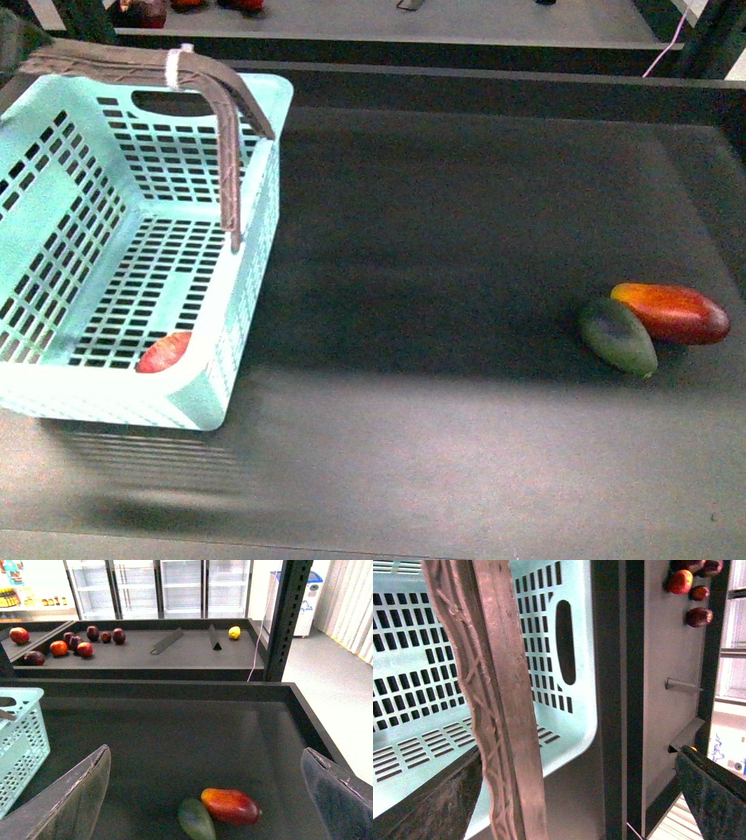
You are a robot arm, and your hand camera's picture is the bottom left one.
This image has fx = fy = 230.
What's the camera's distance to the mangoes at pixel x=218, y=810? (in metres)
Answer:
0.469
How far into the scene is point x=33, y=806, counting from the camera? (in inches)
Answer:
2.6
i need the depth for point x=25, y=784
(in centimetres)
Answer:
54.4
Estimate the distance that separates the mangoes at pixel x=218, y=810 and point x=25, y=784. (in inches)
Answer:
17.9
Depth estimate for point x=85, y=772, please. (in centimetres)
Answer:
7.9
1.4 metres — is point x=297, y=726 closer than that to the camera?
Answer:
Yes.
